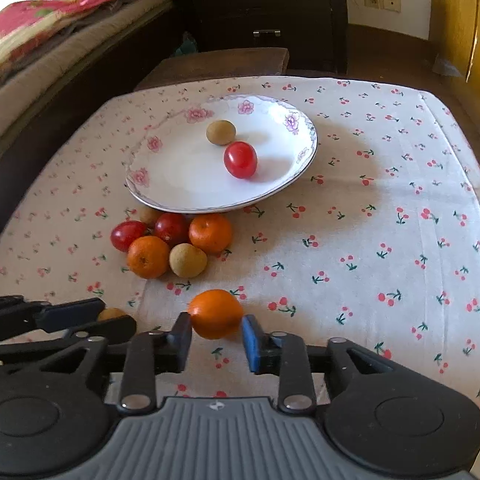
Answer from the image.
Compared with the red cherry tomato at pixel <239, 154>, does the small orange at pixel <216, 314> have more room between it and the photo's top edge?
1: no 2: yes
2
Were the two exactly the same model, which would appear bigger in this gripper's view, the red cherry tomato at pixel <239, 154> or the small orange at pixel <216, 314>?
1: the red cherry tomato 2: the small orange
2
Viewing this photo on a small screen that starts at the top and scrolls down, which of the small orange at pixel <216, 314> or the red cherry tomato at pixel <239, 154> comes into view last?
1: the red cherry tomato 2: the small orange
2
